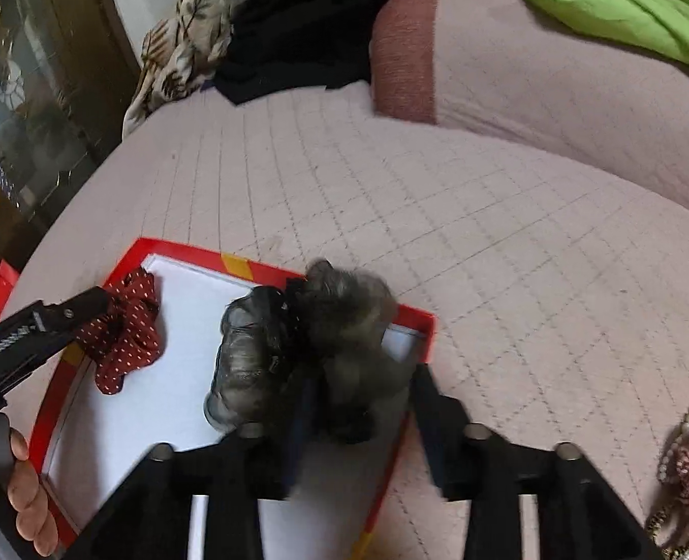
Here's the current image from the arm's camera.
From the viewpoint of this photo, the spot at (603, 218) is 0.214 metres away.
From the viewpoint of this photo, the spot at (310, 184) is 0.291 metres away.
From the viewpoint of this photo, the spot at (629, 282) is 0.173 metres away.
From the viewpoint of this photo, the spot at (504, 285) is 0.195 metres away.
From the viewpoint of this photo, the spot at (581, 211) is 0.222 metres away.
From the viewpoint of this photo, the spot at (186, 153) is 0.375 metres away.
